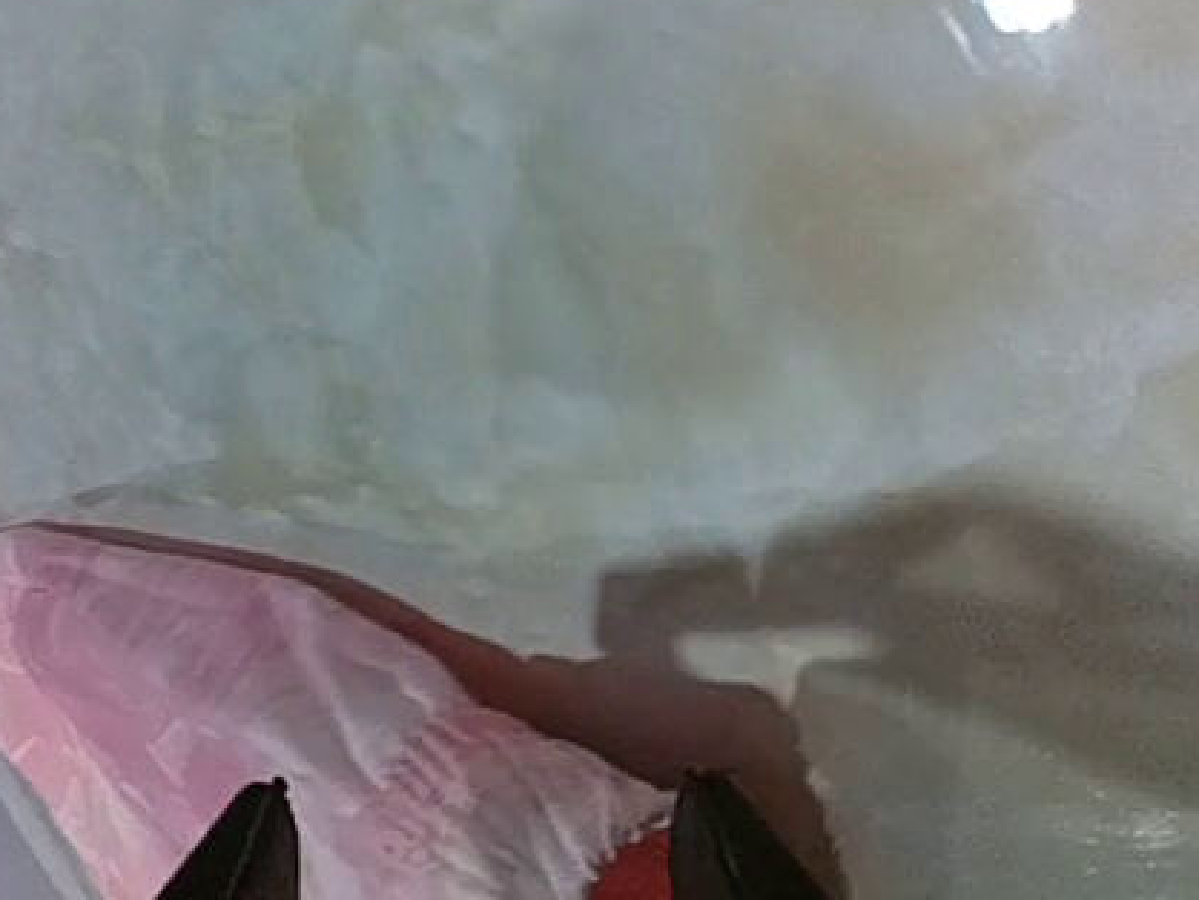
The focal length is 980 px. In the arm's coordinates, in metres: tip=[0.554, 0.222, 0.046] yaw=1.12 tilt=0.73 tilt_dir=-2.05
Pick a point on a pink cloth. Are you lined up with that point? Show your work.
Pink cloth: pixel (471, 844)
Spot straight below the gripper: (670, 650)
Gap right in the image ≈ -0.011 m
Gap up in the image ≈ -0.022 m
Image right, in the arm's axes = (cos(yaw), sin(yaw)) = (cos(1.12), sin(1.12)) = (0.436, 0.900)
Image up, in the arm's axes = (-sin(yaw), cos(yaw)) = (-0.900, 0.436)
Move = gap right × image right + gap up × image up = -0.011 × (0.436, 0.900) + (-0.022) × (-0.900, 0.436) = (0.015, -0.019) m
Target = tip + move = (0.554, 0.222) + (0.015, -0.019) = (0.569, 0.203) m
Distance to move = √(0.015² + (-0.019)²) = 0.024 m
Lined up (within 0.02 m)? 0.024 ≥ 0.02, so no
